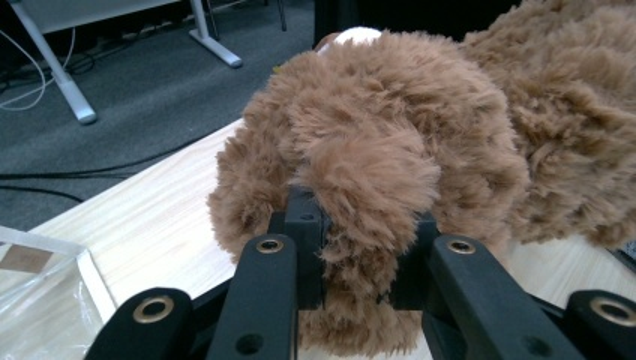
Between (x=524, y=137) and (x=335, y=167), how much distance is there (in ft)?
0.319

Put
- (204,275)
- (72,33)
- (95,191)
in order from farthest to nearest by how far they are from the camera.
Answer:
(72,33) → (95,191) → (204,275)

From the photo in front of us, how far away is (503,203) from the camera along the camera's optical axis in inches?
3.97

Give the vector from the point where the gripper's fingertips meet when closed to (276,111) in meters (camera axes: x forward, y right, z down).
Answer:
(0.013, -0.026, -0.034)

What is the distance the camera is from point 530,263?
29.1cm

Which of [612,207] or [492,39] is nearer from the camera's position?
[612,207]

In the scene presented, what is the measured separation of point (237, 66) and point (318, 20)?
0.508m

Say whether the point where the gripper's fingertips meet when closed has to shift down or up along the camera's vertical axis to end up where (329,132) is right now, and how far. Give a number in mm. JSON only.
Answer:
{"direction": "up", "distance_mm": 22}

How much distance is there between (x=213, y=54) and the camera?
1872 mm

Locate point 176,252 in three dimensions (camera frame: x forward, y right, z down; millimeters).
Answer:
(295, -129, 66)

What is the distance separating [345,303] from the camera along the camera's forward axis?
88 millimetres

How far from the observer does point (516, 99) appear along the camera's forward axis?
0.462 ft

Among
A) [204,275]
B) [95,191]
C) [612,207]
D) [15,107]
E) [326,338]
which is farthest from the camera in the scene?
[15,107]

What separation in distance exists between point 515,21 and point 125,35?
7.721 ft

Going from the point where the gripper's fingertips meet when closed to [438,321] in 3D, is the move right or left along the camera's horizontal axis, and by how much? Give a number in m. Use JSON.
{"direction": "right", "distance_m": 0.018}

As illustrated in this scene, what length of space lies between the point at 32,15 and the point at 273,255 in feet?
6.682

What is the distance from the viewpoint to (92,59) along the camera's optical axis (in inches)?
70.99

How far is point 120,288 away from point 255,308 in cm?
27.6

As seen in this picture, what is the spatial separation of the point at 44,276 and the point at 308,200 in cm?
30.6

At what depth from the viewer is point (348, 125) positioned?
10.0 centimetres

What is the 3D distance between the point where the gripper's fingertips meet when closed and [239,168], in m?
0.052

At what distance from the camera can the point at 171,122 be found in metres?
1.440

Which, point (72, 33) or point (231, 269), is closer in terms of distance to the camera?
point (231, 269)

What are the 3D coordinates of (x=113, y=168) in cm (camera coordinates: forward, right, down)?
(124.6, -78.8, -4.4)

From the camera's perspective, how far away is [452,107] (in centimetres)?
9.9

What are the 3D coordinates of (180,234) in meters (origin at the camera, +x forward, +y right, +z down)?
(0.308, -0.130, 0.052)
